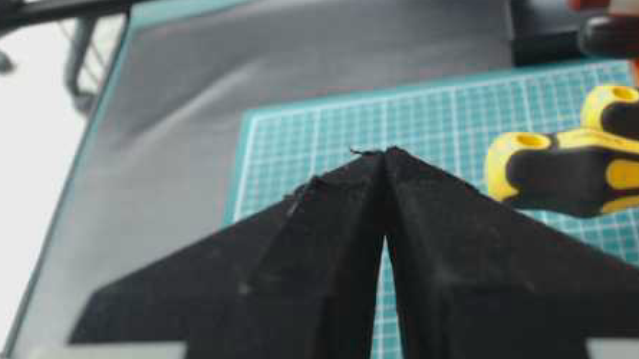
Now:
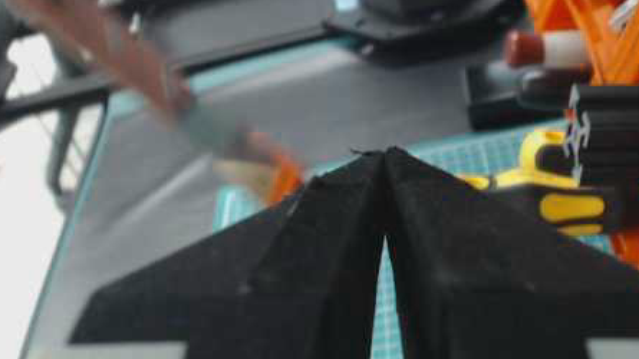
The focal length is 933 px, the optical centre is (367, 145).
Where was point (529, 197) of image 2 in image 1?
[595, 161]
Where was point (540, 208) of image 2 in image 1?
[606, 174]
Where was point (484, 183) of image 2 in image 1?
[544, 141]
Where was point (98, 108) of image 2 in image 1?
[120, 18]
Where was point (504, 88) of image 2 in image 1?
[551, 23]
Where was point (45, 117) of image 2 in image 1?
[65, 22]
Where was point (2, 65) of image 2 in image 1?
out of view
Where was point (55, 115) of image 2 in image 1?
[75, 21]
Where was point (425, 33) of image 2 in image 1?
out of view
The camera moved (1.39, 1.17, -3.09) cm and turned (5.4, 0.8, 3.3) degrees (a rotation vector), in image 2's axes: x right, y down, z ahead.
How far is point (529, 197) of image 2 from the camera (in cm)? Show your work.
Same point in image 1: (595, 161)
Lens distortion: small
Corrected for the turn = (595, 161) rotated by (-5.4, -0.8, -3.3) degrees = (586, 236)
Shift in x = 586 - 529 = 57 px
Pixels from centre = 586 - 367 = 219 px
Depth = (focal length * move right - pixels from centre * move ahead) / shift = (933 * 1.39 - 219 * (-3.09)) / 57 = (1296.87 - (-676.71)) / 57 = 1973.58 / 57 = 34.6 cm
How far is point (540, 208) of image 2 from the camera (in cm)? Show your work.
Same point in image 1: (606, 174)
Lens distortion: small
Corrected for the turn = (606, 174) rotated by (-5.4, -0.8, -3.3) degrees = (598, 249)
Shift in x = 598 - 540 = 58 px
Pixels from centre = 598 - 367 = 231 px
Depth = (focal length * move right - pixels from centre * move ahead) / shift = (933 * 1.39 - 231 * (-3.09)) / 58 = (1296.87 - (-713.79)) / 58 = 2010.66 / 58 = 34.7 cm
